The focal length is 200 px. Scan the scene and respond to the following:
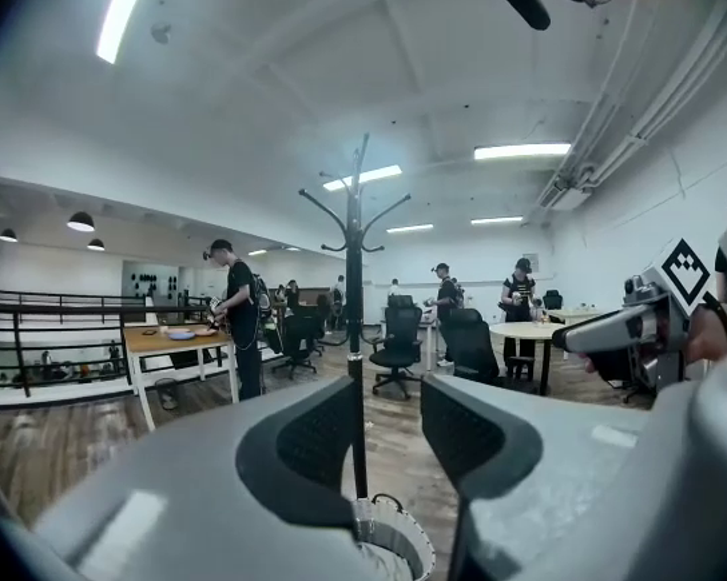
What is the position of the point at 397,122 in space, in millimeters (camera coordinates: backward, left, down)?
(-2265, -432, -2360)

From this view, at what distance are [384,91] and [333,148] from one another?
1.315m

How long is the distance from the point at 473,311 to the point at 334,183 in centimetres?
249.9

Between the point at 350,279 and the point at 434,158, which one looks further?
the point at 434,158

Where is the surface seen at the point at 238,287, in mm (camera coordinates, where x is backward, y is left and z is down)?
(-1695, 1129, -14)

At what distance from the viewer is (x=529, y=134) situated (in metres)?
1.877

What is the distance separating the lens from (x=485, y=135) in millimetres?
2177

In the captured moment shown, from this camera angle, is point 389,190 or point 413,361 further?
point 389,190

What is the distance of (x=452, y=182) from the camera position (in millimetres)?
3387

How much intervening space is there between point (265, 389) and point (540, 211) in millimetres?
6257

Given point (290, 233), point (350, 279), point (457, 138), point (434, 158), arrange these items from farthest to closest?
point (290, 233) > point (434, 158) > point (457, 138) > point (350, 279)

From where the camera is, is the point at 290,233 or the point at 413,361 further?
the point at 290,233

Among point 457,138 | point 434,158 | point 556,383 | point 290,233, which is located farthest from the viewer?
point 290,233

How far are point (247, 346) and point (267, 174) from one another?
2935 millimetres

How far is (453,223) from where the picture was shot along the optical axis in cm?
492.4

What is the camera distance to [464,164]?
282.5 cm

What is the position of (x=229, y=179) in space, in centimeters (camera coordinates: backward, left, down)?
(-250.6, 204.5, -161.6)

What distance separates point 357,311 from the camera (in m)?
0.663

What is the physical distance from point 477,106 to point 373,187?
2434mm

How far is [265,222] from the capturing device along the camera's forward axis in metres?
3.186

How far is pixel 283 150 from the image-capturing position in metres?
2.882

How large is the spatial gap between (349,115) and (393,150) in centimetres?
94.7

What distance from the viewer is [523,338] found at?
1.545 m
